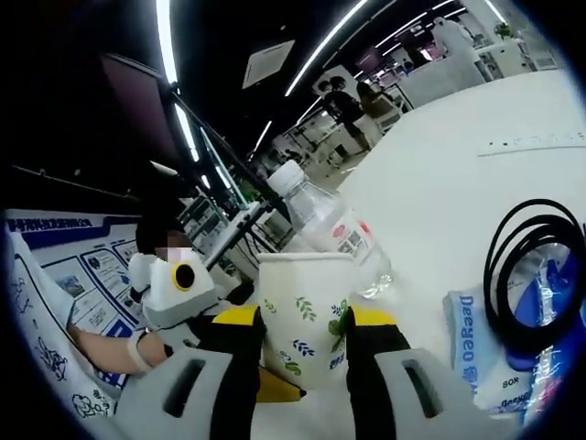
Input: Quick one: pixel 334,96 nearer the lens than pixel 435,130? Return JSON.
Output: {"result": false}
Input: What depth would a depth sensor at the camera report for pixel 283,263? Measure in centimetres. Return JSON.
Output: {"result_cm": 9.5}
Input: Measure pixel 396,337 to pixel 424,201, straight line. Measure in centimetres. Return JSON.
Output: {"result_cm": 26.2}
